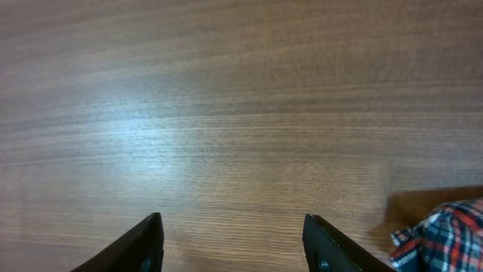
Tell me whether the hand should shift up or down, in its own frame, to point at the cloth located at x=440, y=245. It's down in the gripper's frame.
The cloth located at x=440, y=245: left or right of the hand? I'm going with right.
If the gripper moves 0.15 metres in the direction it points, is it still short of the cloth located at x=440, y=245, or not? Nope
